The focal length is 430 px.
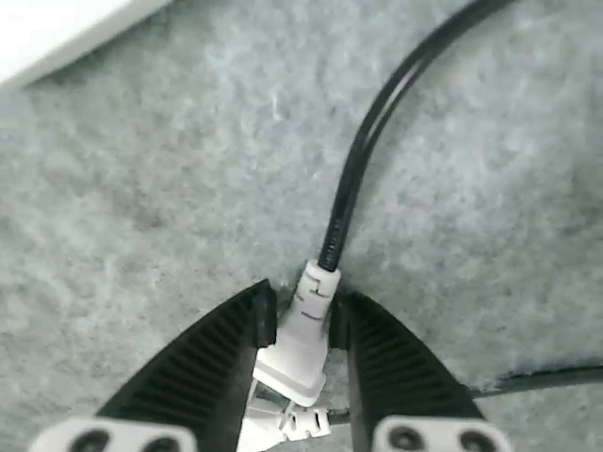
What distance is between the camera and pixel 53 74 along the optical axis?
0.105 meters

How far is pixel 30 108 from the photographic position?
0.359ft

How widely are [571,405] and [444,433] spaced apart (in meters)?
0.104

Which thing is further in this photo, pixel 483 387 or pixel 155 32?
pixel 483 387

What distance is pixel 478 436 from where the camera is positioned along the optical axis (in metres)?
0.075

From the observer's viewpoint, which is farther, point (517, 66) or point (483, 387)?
point (483, 387)

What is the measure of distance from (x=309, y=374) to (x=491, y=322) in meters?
0.060

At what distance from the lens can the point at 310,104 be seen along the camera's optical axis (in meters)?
0.106

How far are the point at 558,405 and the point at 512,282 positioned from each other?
56 millimetres

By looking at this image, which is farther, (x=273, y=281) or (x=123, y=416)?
(x=273, y=281)

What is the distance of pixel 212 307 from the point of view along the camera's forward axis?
0.450ft

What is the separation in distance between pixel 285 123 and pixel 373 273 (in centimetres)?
5.2

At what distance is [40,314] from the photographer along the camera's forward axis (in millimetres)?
141

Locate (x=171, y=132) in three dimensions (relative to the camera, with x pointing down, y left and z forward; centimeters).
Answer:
(-2.3, 3.2, 11.1)

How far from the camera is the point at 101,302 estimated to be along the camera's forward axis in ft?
0.452

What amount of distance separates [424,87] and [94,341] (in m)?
0.130

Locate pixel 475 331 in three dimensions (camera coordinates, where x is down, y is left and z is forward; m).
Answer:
(0.035, -0.057, 0.137)

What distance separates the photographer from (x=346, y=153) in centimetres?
11.2

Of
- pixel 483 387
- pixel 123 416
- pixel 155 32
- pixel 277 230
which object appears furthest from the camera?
pixel 483 387

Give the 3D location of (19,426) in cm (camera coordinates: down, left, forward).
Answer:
(7.9, 10.7, 16.5)

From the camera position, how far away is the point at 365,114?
10.7 centimetres

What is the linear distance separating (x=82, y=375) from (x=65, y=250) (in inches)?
2.05

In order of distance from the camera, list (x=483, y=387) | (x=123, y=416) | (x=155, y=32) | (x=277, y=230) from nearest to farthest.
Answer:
(x=123, y=416) < (x=155, y=32) < (x=277, y=230) < (x=483, y=387)
